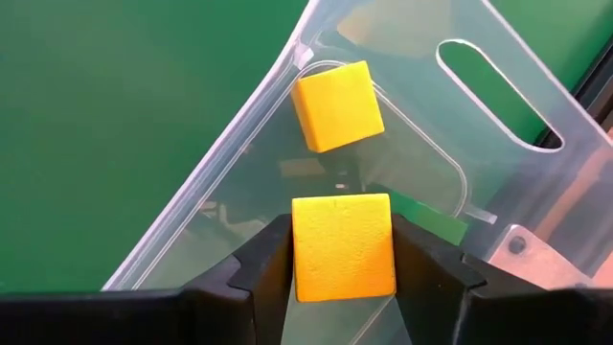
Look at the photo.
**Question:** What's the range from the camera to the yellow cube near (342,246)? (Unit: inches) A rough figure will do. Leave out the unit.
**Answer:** 4

